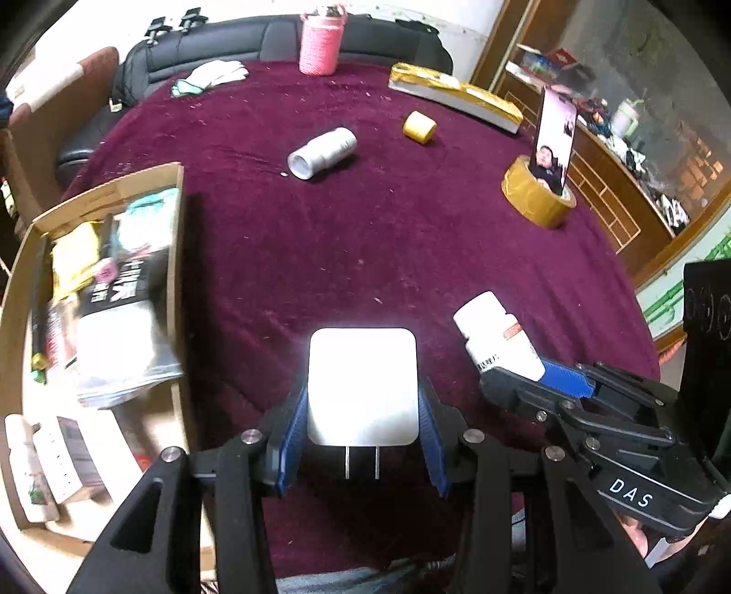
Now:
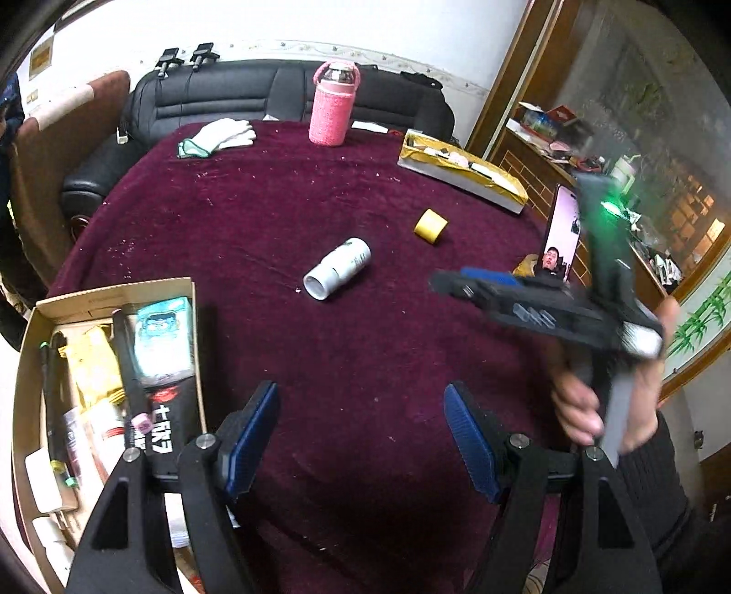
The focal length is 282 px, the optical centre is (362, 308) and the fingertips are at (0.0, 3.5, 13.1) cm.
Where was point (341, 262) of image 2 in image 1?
[326, 146]
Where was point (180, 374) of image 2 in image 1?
[158, 248]
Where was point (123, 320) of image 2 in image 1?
[112, 217]
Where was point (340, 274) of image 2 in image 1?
[326, 157]
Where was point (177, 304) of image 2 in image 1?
[166, 193]
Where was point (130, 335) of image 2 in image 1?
[116, 224]
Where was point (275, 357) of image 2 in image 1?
[255, 227]
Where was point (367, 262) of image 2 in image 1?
[353, 149]
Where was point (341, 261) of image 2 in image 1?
[327, 146]
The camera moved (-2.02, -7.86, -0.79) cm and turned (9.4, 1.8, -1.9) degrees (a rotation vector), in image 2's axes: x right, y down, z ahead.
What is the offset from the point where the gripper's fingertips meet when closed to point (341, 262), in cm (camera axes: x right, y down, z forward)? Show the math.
In image 1: (326, 146)
Lens distortion: too large to triangulate
Estimated depth: about 28.0 cm
Right of the camera: about -2.2 cm
Down from the camera: about -4.7 cm
Offset = (right, down, depth) - fingertips = (-2.2, -4.7, 28.0) - (0.0, 3.5, 13.1) = (-2.2, -8.2, 14.9) cm
Is that point where the fingertips would close? no
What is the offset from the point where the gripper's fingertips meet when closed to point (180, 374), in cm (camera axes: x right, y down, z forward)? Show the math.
In image 1: (158, 248)
Lens distortion: too large to triangulate
Estimated depth: about 17.0 cm
Right of the camera: about -13.3 cm
Down from the camera: about 4.8 cm
Offset = (right, down, depth) - fingertips = (-13.3, 4.8, 17.0) - (0.0, 3.5, 13.1) = (-13.3, 1.3, 3.9) cm
Is that point where the fingertips would close? no
